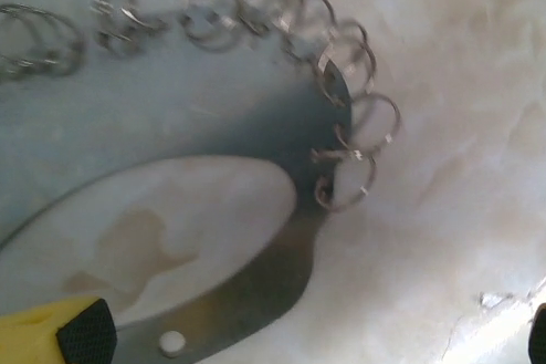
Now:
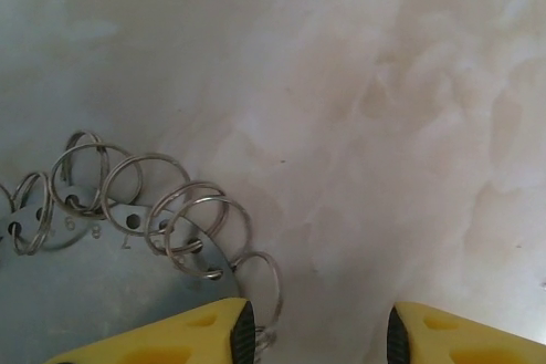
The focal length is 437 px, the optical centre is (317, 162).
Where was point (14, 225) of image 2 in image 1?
[189, 19]
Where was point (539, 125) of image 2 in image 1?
out of view
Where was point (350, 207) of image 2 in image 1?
[442, 87]
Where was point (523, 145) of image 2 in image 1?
out of view
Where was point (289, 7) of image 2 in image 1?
out of view
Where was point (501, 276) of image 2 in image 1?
[526, 162]
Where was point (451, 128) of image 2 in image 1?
[523, 57]
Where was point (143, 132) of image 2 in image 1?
out of view
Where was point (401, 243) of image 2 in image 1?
[469, 122]
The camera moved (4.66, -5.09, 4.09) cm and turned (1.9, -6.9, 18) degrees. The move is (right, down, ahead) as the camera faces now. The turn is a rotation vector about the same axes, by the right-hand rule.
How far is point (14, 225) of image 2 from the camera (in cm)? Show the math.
In image 1: (189, 19)
Lens distortion: small
With the camera's turn undone = (189, 19) rotated by (-1.9, 6.9, -18) degrees = (211, 75)
Parallax in x = 211 - 14 = 197 px
Pixels from centre = 211 - 317 = -106 px
Depth = (focal length * move right - pixels from centre * move ahead) / parallax = (437 * 4.66 - (-106) * 4.09) / 197 = (2036.42 - (-433.54)) / 197 = 2469.96 / 197 = 12.5 cm
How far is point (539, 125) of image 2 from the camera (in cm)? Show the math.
In image 1: out of view, so can't triangulate
Depth by eye ~ 11.2 cm
